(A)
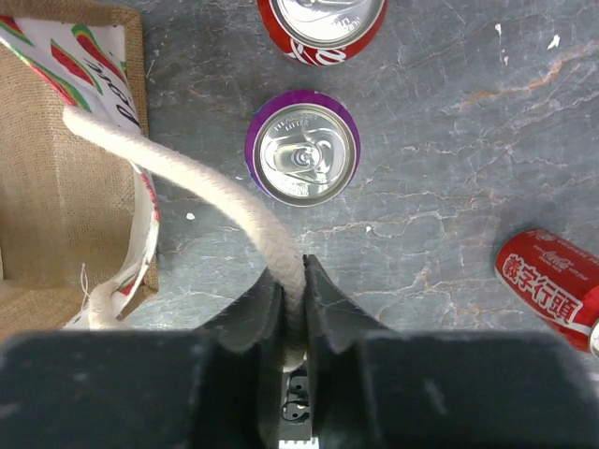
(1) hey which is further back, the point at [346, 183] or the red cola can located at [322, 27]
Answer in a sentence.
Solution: When the point at [346, 183] and the red cola can located at [322, 27] are compared by camera distance, the farther is the point at [346, 183].
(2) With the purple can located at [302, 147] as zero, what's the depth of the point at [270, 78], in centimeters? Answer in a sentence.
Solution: The additional distance from the camera to the point at [270, 78], beyond the purple can located at [302, 147], is 9 centimetres.
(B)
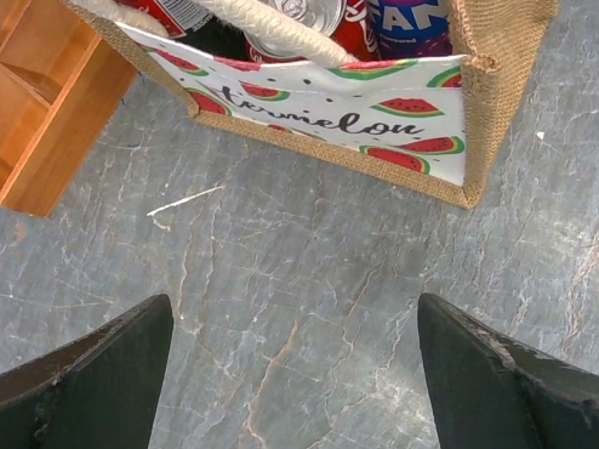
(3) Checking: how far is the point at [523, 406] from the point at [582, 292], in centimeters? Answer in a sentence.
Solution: Measured in 3D, the distance from the point at [523, 406] to the point at [582, 292] is 23 centimetres.
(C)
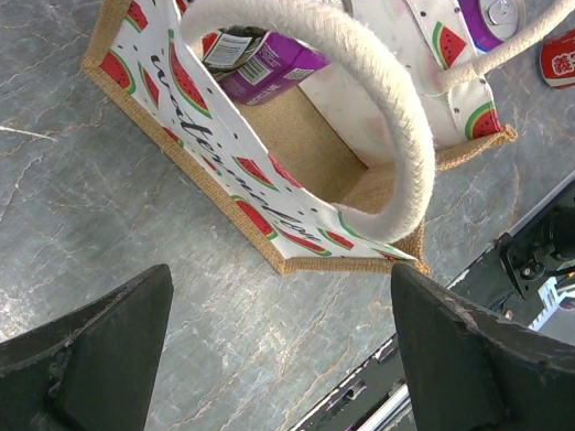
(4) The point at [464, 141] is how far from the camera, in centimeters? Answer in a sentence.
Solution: The z-distance from the camera to the point at [464, 141] is 28 centimetres.
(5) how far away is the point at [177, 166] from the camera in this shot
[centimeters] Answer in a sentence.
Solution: The point at [177, 166] lies at roughly 33 centimetres from the camera.
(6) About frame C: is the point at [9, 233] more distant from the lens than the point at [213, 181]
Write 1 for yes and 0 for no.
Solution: 0
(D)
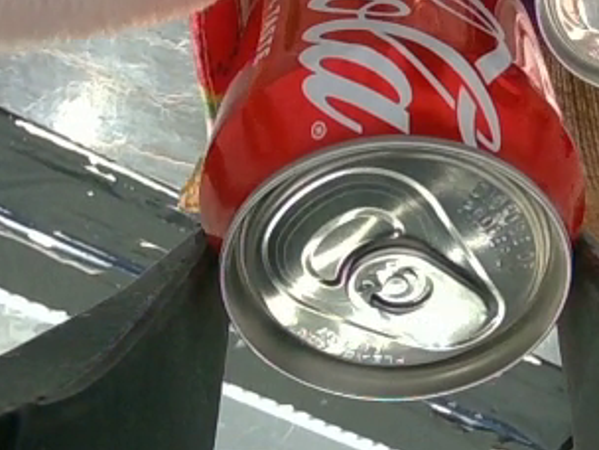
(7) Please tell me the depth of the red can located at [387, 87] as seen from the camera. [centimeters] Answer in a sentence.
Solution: The scene depth at the red can located at [387, 87] is 12 centimetres.
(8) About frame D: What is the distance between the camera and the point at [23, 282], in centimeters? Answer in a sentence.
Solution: In camera coordinates, the point at [23, 282] has a depth of 44 centimetres.
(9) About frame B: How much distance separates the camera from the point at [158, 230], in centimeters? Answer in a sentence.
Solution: The image puts the point at [158, 230] at a depth of 37 centimetres.
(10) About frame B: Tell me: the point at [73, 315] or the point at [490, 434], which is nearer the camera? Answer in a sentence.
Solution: From the camera's viewpoint, the closer of the point at [73, 315] and the point at [490, 434] is the point at [490, 434].
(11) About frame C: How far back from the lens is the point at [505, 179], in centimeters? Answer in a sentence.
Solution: From where the picture was taken, the point at [505, 179] is about 50 centimetres away.
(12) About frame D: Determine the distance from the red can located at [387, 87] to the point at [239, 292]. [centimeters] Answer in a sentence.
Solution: Going straight from the red can located at [387, 87] to the point at [239, 292] covers 4 centimetres.
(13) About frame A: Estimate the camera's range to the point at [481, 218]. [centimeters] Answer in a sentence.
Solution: Along the camera's viewing axis, the point at [481, 218] is 33 centimetres out.
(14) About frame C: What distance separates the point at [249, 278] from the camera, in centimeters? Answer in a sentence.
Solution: In camera coordinates, the point at [249, 278] has a depth of 35 centimetres.
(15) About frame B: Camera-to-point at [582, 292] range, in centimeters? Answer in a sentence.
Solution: The point at [582, 292] is at a depth of 27 centimetres.
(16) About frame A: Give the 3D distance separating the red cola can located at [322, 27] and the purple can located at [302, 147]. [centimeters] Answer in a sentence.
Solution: The vector from the red cola can located at [322, 27] to the purple can located at [302, 147] has a length of 6 centimetres.
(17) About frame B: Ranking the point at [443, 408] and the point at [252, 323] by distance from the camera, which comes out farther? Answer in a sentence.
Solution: Of the two, the point at [443, 408] and the point at [252, 323], the farther is the point at [252, 323].
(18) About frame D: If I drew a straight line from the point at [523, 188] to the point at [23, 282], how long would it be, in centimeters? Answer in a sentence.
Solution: Between the point at [523, 188] and the point at [23, 282], the distance is 37 centimetres.
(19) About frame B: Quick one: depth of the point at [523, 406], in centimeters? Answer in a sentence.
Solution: The point at [523, 406] has a depth from the camera of 8 centimetres.
